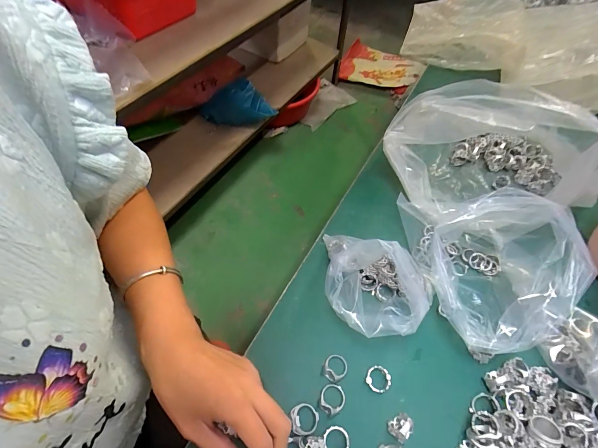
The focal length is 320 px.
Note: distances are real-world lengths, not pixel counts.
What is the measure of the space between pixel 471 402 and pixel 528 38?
2.148ft

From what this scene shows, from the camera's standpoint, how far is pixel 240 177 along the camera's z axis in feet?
4.226

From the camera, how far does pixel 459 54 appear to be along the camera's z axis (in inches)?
24.97

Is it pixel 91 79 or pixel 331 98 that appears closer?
pixel 91 79

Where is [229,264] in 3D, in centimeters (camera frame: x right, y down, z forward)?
(-25.5, 14.7, 115.6)

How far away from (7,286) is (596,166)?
0.461m

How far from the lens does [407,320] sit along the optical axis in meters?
0.294

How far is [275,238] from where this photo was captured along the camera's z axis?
1178 millimetres

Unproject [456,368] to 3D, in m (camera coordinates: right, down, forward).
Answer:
(0.166, 0.152, 0.333)

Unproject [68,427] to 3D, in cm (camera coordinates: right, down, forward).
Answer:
(-13.6, 11.9, 18.6)

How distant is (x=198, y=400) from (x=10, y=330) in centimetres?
12.8

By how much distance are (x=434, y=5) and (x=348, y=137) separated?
0.738 meters

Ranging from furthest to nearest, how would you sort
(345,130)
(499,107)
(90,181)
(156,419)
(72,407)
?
(345,130) > (156,419) > (499,107) > (90,181) > (72,407)

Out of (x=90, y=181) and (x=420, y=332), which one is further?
(x=420, y=332)

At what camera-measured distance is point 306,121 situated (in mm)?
1484

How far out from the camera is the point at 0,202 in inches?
6.09

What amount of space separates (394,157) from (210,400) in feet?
1.116

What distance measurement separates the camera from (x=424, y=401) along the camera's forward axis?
12.23 inches

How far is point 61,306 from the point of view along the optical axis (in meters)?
0.176

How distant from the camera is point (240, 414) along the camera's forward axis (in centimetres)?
22.6

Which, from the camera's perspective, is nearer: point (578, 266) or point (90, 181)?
point (90, 181)

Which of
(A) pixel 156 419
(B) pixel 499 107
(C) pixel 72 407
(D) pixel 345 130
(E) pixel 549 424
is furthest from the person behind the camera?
(D) pixel 345 130

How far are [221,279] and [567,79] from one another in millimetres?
1036
